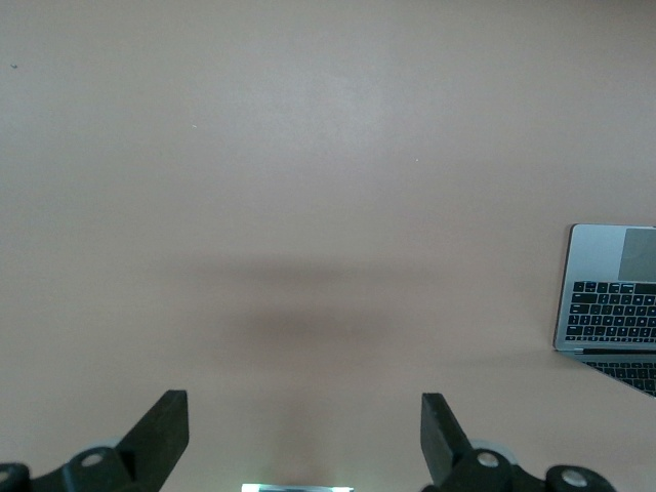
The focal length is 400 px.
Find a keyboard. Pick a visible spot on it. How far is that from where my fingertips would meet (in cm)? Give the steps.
Where the fingertips would meet: pixel (306, 400), depth ≈ 16.4 cm
Keyboard: pixel (609, 312), depth ≈ 63.5 cm
Ahead = object depth - fingertip depth = 63.5 - 16.4 = 47.1 cm
Right of the fingertips ≈ 45.9 cm
Down from the fingertips ≈ 3.7 cm
Distance = √(ahead² + right² + down²) = √(47.1² + 45.9² + 3.7²) = 65.9 cm
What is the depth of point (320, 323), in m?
0.634
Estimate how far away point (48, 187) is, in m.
0.586
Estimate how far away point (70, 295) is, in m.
0.617
